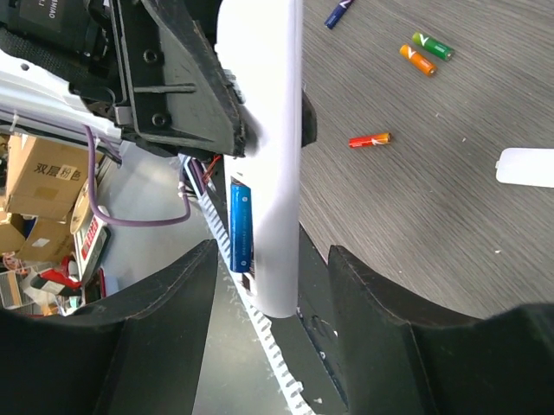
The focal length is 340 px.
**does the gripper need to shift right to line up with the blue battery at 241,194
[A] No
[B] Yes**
[A]

